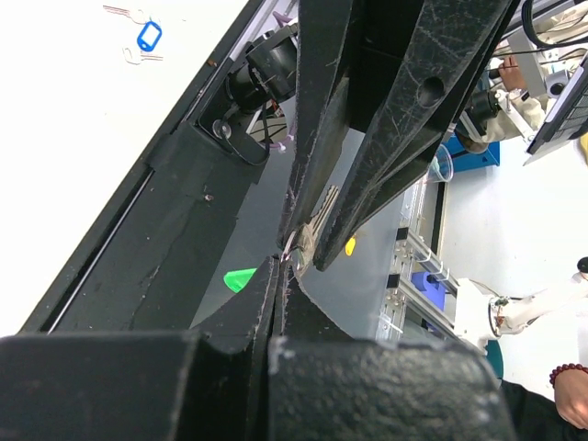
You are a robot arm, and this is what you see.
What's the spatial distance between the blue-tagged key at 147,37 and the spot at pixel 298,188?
0.444 m
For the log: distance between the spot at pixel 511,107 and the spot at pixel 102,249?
1.380 m
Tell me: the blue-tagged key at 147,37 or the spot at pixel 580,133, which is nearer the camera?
the blue-tagged key at 147,37
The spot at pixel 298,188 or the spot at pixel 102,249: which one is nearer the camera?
the spot at pixel 298,188
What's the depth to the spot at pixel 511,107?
1.260 m
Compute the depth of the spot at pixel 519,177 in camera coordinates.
2.372 m
